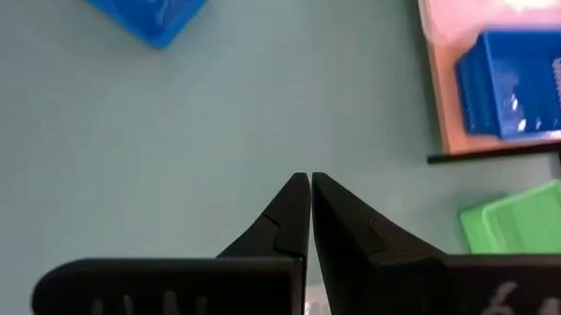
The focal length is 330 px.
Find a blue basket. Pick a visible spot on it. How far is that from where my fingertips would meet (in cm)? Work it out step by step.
Where the fingertips would meet: at (318, 192), depth ~ 10.9 cm
Blue basket: at (534, 74), depth ~ 39.1 cm
Ahead = object depth - fingertip depth = 39.1 - 10.9 = 28.2 cm
Right of the fingertips ~ 28.5 cm
Down from the fingertips ~ -9.2 cm
Straight-line distance = sqrt(ahead**2 + right**2 + down**2) = sqrt(28.2**2 + 28.5**2 + (-9.2)**2) = 41.1 cm
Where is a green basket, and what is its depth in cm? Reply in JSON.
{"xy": [527, 223], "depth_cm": 39.7}
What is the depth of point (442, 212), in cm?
40.2
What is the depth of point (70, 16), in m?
0.363
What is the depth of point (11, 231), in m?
0.320
